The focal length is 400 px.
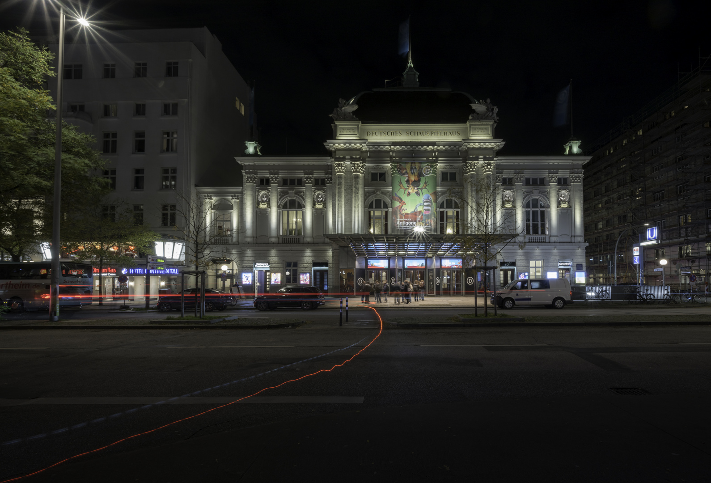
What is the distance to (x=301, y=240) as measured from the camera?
148 feet

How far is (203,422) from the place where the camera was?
518 centimetres

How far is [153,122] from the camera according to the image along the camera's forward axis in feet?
149

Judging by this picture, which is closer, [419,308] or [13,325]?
[13,325]

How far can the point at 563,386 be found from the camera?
677 centimetres

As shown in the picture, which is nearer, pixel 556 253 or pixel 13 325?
pixel 13 325

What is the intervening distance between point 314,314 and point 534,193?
3248 centimetres

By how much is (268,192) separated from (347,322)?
30.7 metres

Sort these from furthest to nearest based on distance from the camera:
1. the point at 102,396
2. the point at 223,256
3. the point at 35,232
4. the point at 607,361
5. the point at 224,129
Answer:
the point at 224,129
the point at 223,256
the point at 35,232
the point at 607,361
the point at 102,396

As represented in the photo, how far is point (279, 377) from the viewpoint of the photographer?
7.67m

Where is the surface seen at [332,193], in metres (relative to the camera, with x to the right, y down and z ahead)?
(-2.57, -5.32, 45.19)

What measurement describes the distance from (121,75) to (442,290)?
43239mm

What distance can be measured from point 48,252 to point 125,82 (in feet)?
72.1

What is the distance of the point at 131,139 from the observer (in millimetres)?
45531

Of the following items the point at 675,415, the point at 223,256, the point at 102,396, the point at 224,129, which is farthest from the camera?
the point at 224,129

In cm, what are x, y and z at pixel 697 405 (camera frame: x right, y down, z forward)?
(433, 207, 512)

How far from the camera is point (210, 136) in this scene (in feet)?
163

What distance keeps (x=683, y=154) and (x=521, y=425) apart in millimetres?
64295

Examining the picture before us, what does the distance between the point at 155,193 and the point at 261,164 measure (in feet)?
40.0

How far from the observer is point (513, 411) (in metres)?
5.06

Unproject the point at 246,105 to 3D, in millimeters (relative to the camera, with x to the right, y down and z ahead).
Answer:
(-16524, -20664, 61406)

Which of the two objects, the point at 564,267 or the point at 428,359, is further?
the point at 564,267

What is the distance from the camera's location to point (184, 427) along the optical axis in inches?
197
